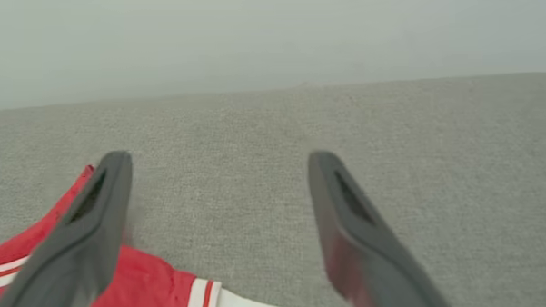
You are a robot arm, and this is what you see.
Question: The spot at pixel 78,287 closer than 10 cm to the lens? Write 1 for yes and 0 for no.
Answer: 1

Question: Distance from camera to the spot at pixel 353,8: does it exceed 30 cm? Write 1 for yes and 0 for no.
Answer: 1

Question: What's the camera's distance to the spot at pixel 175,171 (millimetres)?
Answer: Close to 359 mm.

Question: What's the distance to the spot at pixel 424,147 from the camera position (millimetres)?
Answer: It's about 367 mm away.

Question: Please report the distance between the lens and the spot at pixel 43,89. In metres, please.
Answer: 0.663 m or so.

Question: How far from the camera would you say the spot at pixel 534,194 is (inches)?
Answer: Somewhere near 12.6 in.

